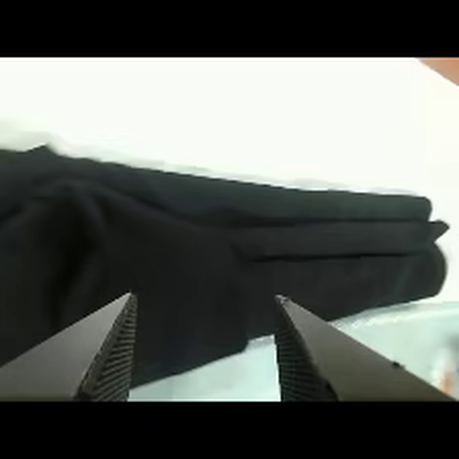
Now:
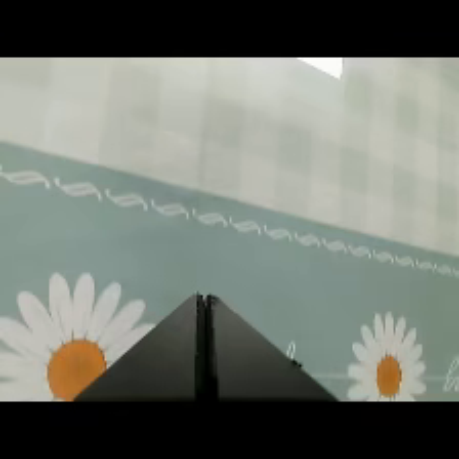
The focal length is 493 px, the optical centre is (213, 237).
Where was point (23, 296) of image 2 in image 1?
out of view
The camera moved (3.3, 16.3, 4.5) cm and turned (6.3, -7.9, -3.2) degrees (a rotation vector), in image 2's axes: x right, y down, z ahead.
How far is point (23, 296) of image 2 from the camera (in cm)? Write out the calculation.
In image 1: out of view, so can't triangulate
Estimated depth ≈ 30.2 cm
